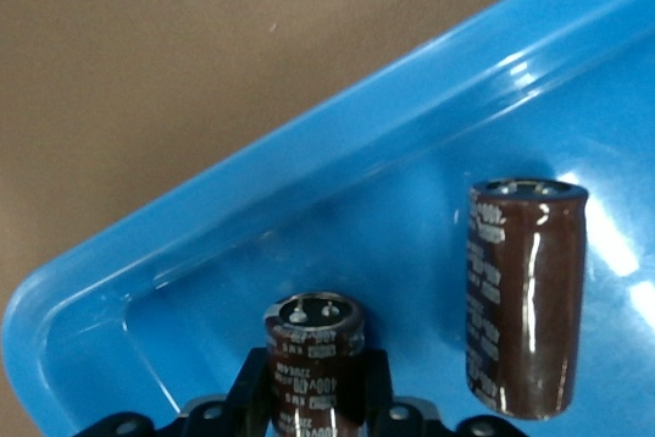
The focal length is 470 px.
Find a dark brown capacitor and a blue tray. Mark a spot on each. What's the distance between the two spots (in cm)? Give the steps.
Dark brown capacitor: pixel (528, 230), depth ≈ 11.4 cm
Blue tray: pixel (593, 79), depth ≈ 12.8 cm
Difference across the image ≈ 4.7 cm
Depth difference = 12.8 - 11.4 = 1.4 cm
Straight-line distance = √(difference across the image² + depth difference²) = √(4.7² + 1.4²) = 4.9 cm
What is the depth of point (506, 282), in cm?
11.9
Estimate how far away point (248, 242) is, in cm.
15.4
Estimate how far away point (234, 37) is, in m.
0.142
